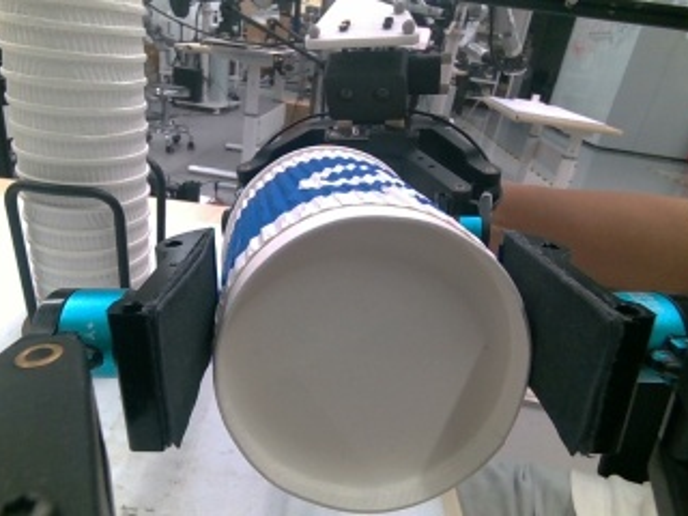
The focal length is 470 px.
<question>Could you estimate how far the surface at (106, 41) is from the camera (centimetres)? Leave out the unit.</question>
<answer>24.2</answer>
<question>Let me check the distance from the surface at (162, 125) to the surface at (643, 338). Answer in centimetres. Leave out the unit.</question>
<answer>370.7</answer>
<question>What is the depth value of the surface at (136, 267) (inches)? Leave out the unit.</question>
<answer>12.1</answer>
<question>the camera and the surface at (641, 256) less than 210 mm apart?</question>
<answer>No.</answer>
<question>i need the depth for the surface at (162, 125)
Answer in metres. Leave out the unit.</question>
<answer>3.362</answer>
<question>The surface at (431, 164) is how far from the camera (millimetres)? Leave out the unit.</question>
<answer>223</answer>
